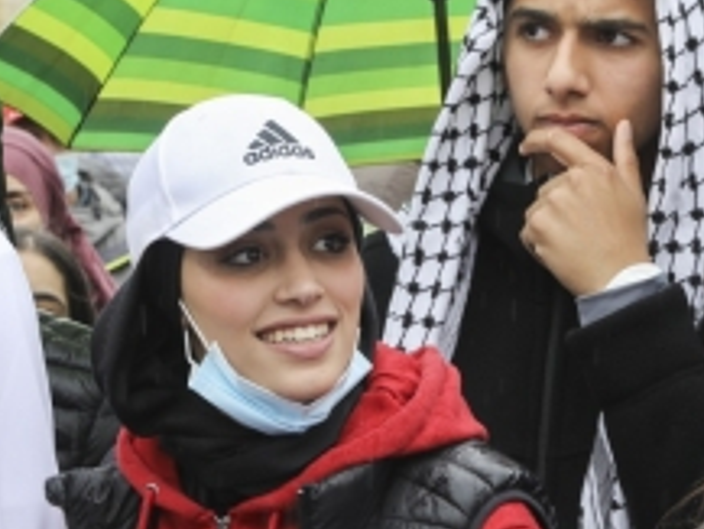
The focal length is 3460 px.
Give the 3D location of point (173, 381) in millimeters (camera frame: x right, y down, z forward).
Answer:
(-265, 173, 5139)

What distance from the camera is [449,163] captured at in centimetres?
570

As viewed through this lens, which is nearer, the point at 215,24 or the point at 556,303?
the point at 556,303

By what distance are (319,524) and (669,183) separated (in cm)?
106

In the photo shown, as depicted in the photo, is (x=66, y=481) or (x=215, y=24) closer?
(x=66, y=481)

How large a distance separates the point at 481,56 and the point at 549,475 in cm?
75

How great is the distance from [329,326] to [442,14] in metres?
2.36

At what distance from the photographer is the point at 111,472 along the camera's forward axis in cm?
511

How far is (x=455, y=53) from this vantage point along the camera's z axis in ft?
24.3

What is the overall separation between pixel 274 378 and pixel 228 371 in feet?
0.23

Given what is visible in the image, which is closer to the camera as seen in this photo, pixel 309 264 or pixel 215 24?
pixel 309 264

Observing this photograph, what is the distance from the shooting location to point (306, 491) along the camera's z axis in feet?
15.6

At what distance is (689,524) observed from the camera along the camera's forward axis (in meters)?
4.95

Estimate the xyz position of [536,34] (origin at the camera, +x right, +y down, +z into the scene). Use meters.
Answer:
(0.30, -0.38, 5.68)

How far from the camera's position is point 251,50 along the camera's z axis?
7.65 meters

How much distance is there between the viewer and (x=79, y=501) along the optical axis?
510 cm

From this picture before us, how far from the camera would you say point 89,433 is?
6.24 m

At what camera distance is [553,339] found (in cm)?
557

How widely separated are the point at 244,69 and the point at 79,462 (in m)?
1.67

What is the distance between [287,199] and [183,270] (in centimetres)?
24

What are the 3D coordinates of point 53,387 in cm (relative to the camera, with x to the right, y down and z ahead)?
(-55, 23, 635)
